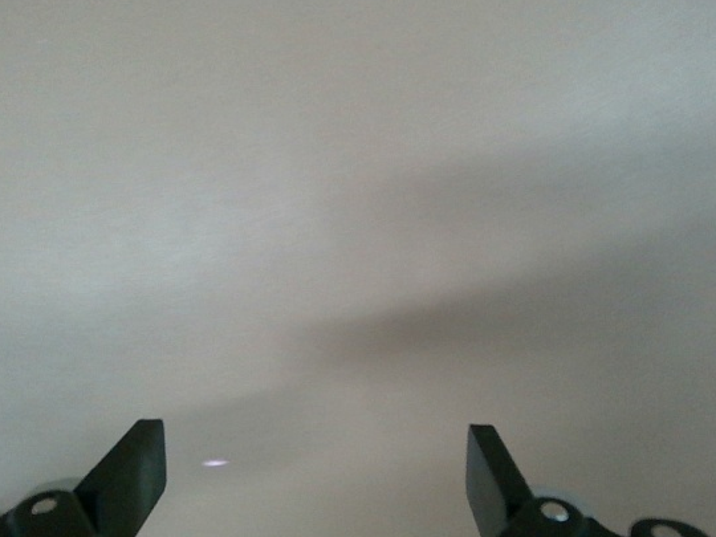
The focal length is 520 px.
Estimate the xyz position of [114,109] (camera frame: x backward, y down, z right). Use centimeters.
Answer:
(-26.8, -8.5, -13.0)

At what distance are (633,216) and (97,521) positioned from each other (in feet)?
0.884

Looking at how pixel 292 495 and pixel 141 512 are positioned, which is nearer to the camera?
pixel 141 512

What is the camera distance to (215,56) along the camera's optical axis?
10.42 inches

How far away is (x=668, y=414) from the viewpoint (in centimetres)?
28.0

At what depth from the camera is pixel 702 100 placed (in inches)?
10.40

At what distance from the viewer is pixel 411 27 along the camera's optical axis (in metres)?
0.262

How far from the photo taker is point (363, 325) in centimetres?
27.8

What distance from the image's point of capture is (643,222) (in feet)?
0.888

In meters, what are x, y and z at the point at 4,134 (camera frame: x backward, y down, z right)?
(-0.270, -0.072, -0.191)

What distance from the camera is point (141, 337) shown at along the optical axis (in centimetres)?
28.0

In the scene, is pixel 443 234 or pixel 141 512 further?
pixel 443 234

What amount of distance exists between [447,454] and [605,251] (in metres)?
0.138

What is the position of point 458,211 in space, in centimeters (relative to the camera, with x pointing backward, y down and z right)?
(-27.1, -3.0, 5.3)

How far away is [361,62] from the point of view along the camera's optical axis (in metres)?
0.264

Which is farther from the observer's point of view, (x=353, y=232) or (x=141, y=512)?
(x=353, y=232)

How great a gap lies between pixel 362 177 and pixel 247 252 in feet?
0.241

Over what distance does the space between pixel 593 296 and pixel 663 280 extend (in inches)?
1.49

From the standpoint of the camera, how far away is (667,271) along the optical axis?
273 mm

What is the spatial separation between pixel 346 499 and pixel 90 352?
16.4 centimetres

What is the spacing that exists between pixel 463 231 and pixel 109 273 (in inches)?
7.58
